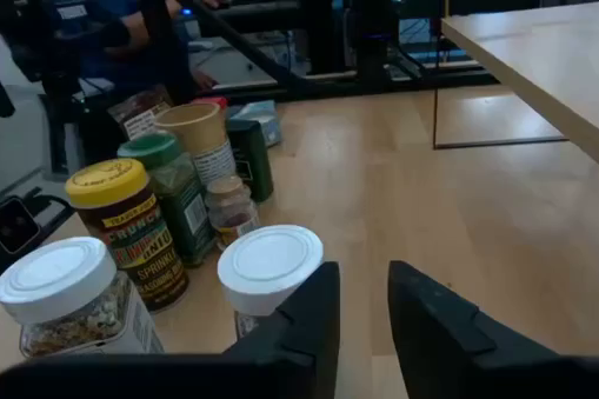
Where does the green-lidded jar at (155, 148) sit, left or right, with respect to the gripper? Left.
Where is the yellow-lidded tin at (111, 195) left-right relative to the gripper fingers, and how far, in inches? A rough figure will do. 6 in left or so.
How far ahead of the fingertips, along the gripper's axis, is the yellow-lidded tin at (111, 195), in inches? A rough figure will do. Close to 5 in.
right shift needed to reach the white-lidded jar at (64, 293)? No.
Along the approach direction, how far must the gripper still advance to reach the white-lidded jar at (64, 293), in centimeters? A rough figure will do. Something like 5 cm.
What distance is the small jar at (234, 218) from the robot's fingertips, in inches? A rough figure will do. Around 10 in to the small jar at (234, 218).
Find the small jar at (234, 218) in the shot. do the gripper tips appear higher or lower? In the shot, the gripper tips appear lower than the small jar at (234, 218).
